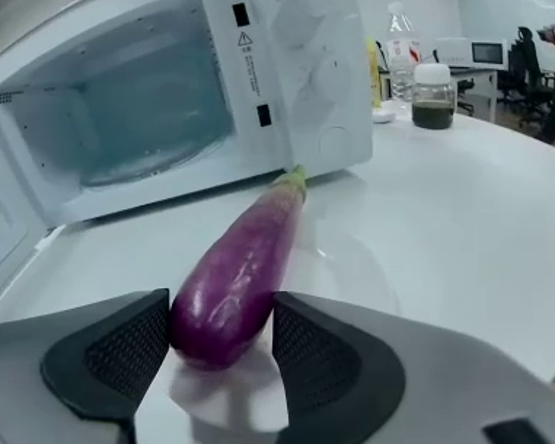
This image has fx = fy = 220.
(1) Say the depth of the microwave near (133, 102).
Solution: Depth: 0.355 m.
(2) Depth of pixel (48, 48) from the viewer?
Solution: Around 0.098 m.
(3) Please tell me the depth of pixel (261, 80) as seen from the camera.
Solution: Maybe 0.188 m.
